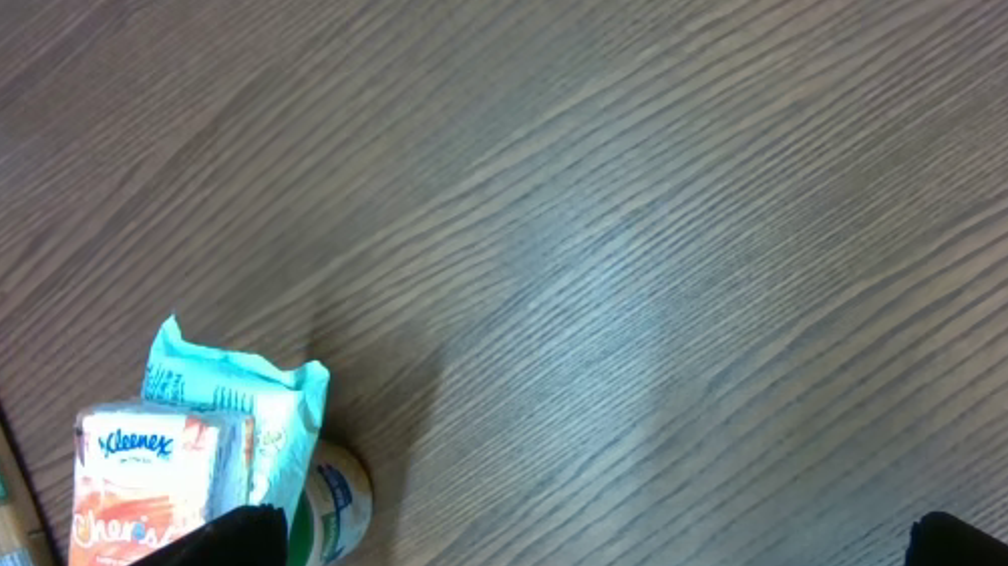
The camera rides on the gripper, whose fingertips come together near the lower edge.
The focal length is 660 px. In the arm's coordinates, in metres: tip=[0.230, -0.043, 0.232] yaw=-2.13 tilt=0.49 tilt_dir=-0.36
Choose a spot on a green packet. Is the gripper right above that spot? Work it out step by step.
Green packet: pixel (198, 377)
Spot straight below the gripper: (651, 396)
Error right in the picture: about -0.172 m
Error up in the picture: about 0.014 m
Picture right, in the arm's axes = (cos(yaw), sin(yaw)) = (cos(-2.13), sin(-2.13)) = (-0.531, -0.848)
Picture up, in the arm's axes = (-sin(yaw), cos(yaw)) = (0.848, -0.531)
Move = error right * picture right + error up * picture up = -0.172 * (-0.531, -0.848) + 0.014 * (0.848, -0.531) = (0.103, 0.138) m
Goal = tip + move = (0.230, -0.043) + (0.103, 0.138) = (0.333, 0.095) m
Distance to move = sqrt(0.103^2 + 0.138^2) = 0.172 m
Lined up (within 0.02 m)? 0.172 >= 0.02, so no
